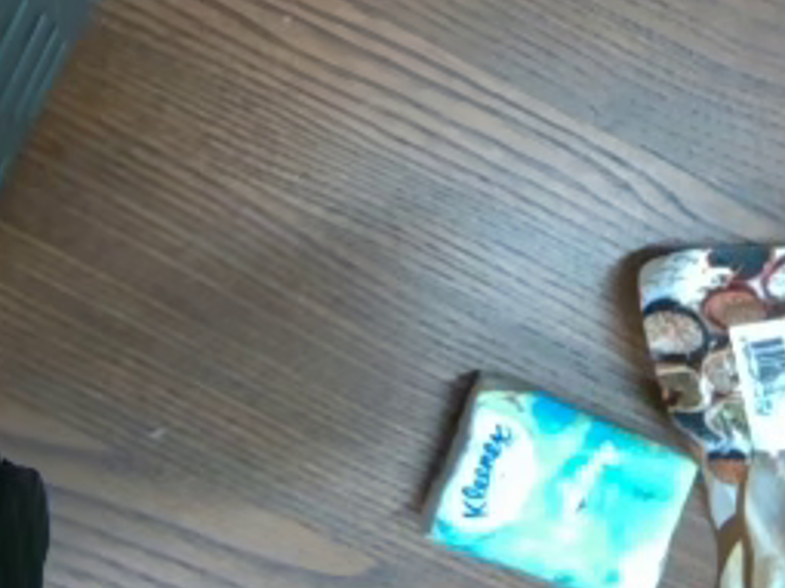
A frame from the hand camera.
Query: Guess how far the glossy teal tissue pack is from the lens.
Result: 31.0 centimeters
Query: Jaw opening for the glossy teal tissue pack?
Result: 5.1 centimeters
Query: Measure longest side of the glossy teal tissue pack.
Result: 7.4 centimeters
